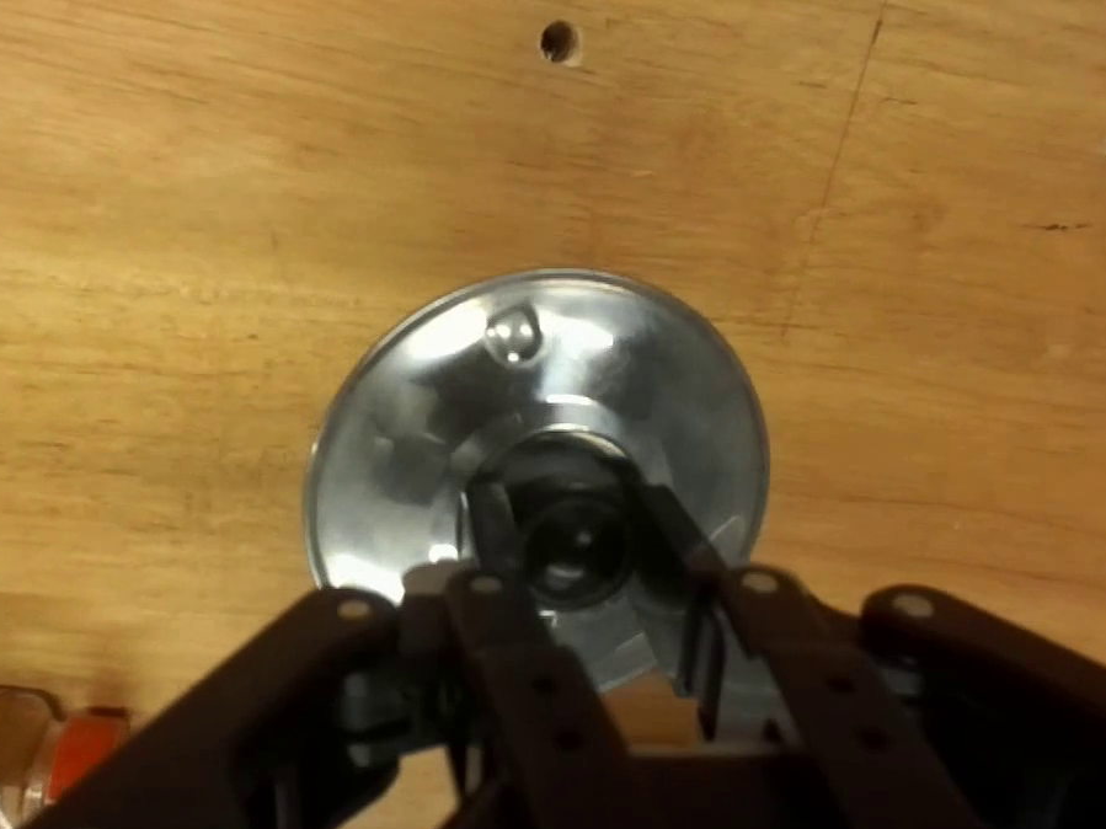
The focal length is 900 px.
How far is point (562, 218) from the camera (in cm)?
24.1
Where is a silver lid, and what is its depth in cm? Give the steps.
Location: (549, 352)
Edges: (313, 454), (756, 402)
Size in pixels = √((756 - 313)² + (454 - 402)²) = 446 px
Actual size ≈ 8.8 cm
Distance from the camera = focal length × actual size / size in pixels = 900 × 8.8 / 446 = 17.8 cm
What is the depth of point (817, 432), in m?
0.272
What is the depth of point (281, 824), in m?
0.100
